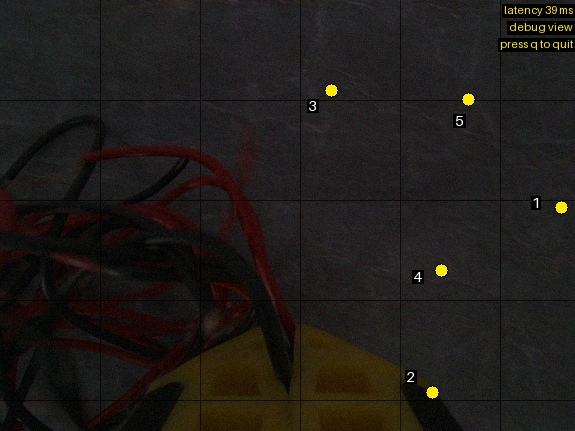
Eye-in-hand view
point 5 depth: 15cm
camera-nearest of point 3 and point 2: point 2
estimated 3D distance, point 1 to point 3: 11cm
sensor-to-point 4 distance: 14cm
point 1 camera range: 14cm
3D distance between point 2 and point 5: 13cm
